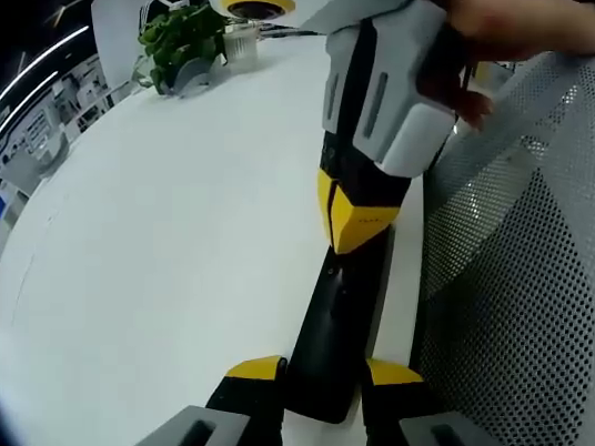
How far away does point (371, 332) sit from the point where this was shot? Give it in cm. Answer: Point (371, 332) sits about 12.3 centimetres away.
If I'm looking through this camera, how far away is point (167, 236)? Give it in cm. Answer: About 18.5 centimetres from the camera.
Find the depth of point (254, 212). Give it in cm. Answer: I'd say 19.0 centimetres.
